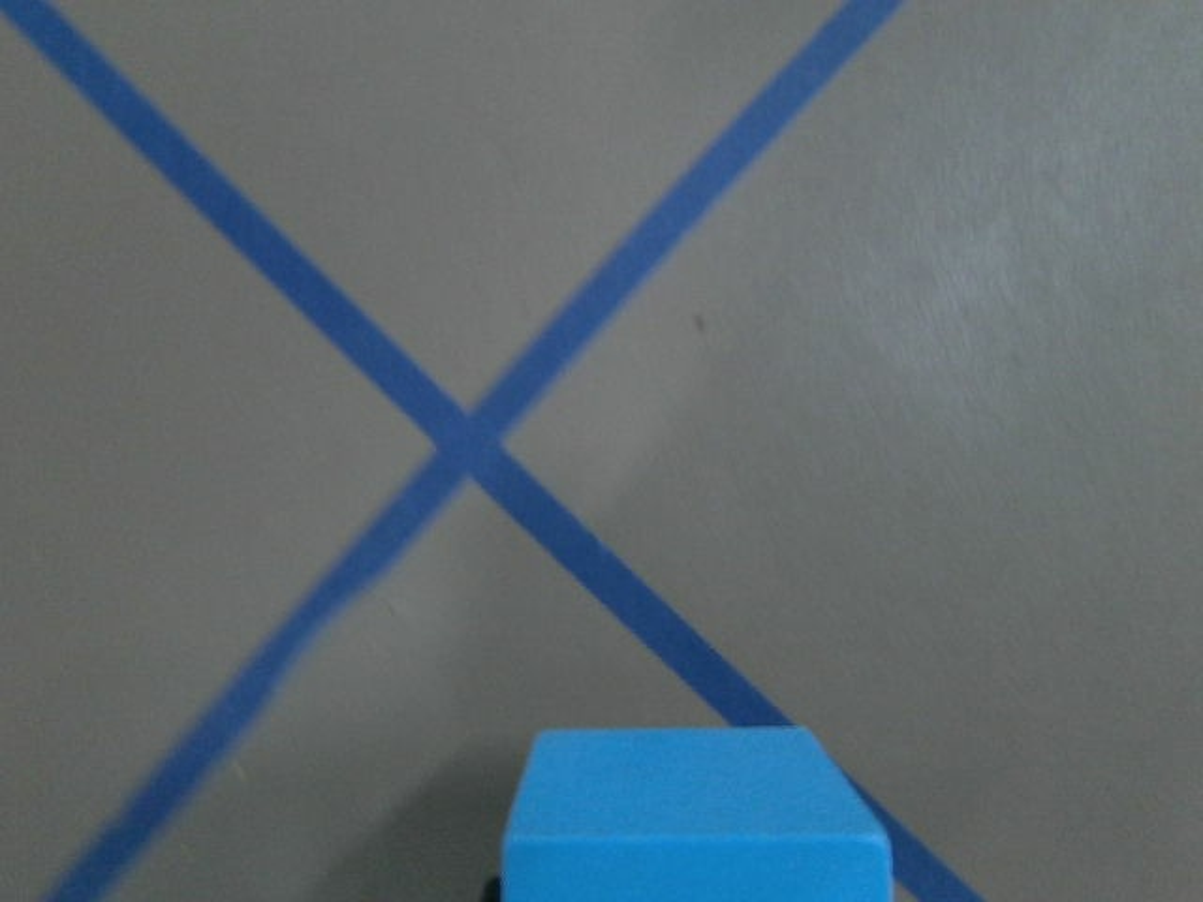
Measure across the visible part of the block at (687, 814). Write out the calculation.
Real span ≈ 5.1 cm
Endpoints: (510, 814), (871, 814)
Span in the image = 871 - 510 = 361 px
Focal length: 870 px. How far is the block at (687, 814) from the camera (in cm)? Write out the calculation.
Depth = focal length · real span / span in the image = 870 · 5.1 / 361 = 12.3 cm
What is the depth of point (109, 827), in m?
0.195
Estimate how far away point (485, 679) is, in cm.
19.7
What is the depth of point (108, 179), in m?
0.205
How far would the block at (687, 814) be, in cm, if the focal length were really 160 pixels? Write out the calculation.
Depth = focal length · real span / span in the image = 160 · 5.1 / 361 = 2.3 cm
